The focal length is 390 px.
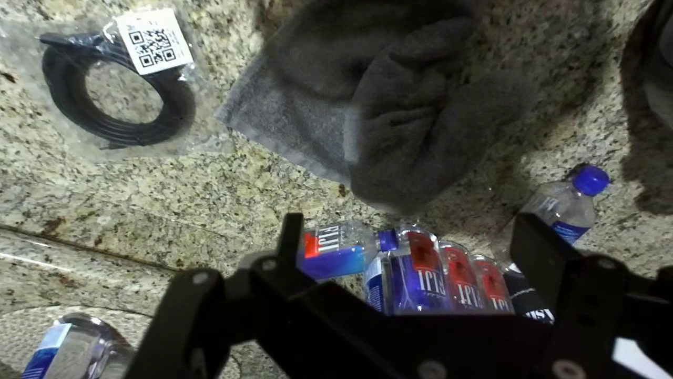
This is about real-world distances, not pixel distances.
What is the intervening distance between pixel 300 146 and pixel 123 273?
0.265 m

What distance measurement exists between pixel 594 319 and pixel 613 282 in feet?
0.093

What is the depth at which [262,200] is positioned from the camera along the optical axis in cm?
52.5

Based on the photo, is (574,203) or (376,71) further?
(574,203)

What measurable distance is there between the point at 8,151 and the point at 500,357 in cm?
58.4

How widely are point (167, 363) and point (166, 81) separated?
35.3cm

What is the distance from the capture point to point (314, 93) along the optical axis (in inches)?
15.77

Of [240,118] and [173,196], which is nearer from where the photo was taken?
[240,118]

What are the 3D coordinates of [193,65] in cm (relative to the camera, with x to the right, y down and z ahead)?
(-14.2, -12.2, 37.6)

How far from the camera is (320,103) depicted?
411mm

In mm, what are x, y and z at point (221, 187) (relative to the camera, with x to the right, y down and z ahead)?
(-155, -4, 508)

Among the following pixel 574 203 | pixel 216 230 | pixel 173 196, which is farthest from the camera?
pixel 216 230

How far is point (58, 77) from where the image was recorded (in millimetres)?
379

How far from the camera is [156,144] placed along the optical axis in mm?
452

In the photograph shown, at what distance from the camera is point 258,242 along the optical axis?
0.592 meters

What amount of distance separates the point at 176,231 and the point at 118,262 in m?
0.090

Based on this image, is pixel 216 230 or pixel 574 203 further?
pixel 216 230

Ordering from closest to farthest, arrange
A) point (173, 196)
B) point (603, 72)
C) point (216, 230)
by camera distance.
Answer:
point (603, 72) → point (173, 196) → point (216, 230)

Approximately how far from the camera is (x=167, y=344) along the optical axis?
0.083m

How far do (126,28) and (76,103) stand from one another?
0.413ft

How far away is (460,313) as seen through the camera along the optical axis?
48.6 cm

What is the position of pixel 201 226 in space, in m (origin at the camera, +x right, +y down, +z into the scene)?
(-0.201, 0.053, 0.564)

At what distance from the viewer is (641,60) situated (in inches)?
14.88
